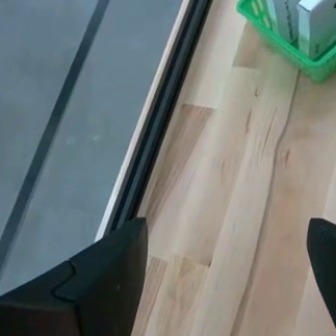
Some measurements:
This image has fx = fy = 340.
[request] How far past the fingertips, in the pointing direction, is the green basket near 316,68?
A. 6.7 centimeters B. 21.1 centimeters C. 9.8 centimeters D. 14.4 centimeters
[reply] B
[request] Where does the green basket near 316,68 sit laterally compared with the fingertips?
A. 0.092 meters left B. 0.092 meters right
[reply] B
